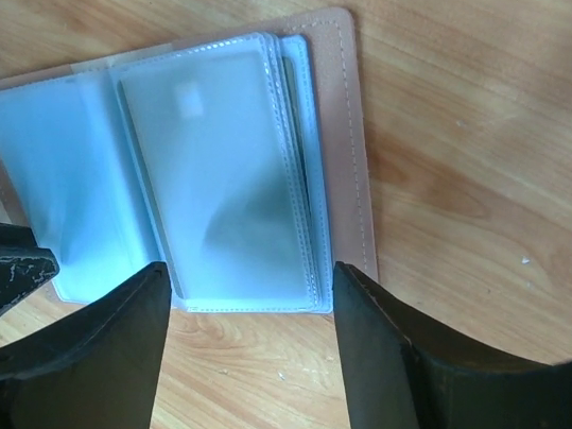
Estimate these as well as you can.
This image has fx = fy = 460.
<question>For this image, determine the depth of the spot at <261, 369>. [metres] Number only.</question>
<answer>0.198</answer>
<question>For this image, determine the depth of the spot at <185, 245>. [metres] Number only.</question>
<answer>0.168</answer>
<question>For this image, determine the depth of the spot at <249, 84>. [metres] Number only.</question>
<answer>0.140</answer>
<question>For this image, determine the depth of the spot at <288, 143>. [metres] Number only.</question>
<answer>0.145</answer>
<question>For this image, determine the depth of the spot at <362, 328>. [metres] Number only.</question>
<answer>0.107</answer>
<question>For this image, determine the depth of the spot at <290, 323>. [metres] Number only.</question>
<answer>0.185</answer>
